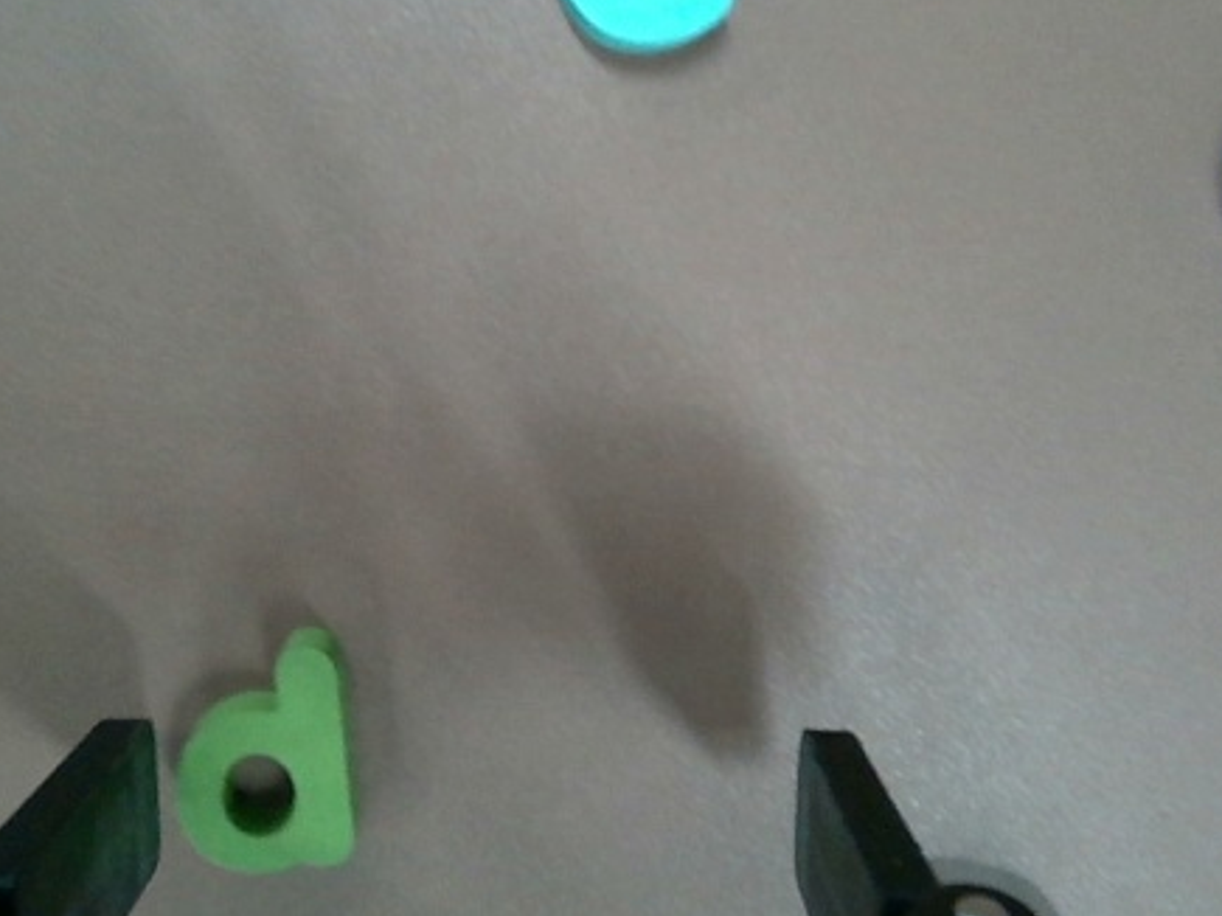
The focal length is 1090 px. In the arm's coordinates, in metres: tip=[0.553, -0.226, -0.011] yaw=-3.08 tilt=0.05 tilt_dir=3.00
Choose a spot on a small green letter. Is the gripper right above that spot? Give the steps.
Small green letter: pixel (254, 830)
Spot straight below the gripper: (479, 783)
Error right in the picture ≈ -0.032 m
Error up in the picture ≈ -0.001 m
Picture right, in the arm's axes = (cos(yaw), sin(yaw)) = (cos(-3.08), sin(-3.08)) = (-0.998, -0.062)
Picture up, in the arm's axes = (-sin(yaw), cos(yaw)) = (0.062, -0.998)
Move = error right · picture right + error up · picture up = -0.032 · (-0.998, -0.062) + (-0.001) · (0.062, -0.998) = (0.032, 0.003) m
Goal = tip + move = (0.553, -0.226) + (0.032, 0.003) = (0.585, -0.223) m
Distance to move = √(0.032² + 0.003²) = 0.032 m
Lined up (within 0.02 m)? 0.032 ≥ 0.02, so no
